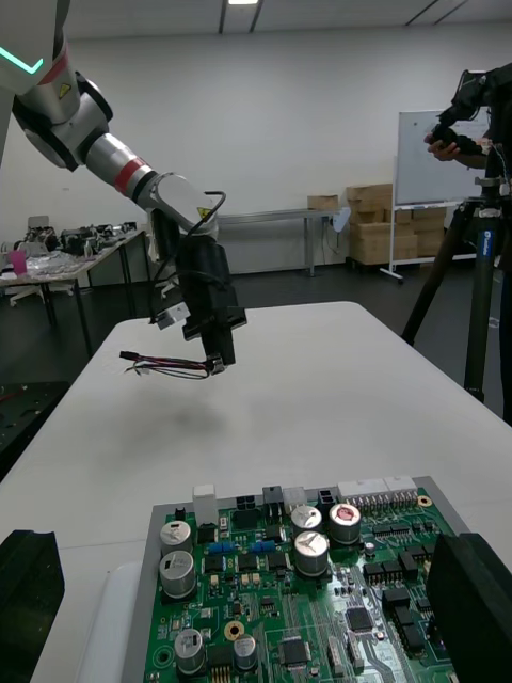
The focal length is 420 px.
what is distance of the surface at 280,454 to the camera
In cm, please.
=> It's roughly 57.4cm from the lens.
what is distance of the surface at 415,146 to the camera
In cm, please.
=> It's roughly 417.7cm from the lens.
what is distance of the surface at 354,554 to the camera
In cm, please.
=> It's roughly 23.5cm from the lens.
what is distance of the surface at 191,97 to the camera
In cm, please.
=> It's roughly 437.7cm from the lens.
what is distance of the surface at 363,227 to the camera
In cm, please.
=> It's roughly 460.2cm from the lens.
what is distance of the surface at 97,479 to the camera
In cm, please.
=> It's roughly 54.1cm from the lens.
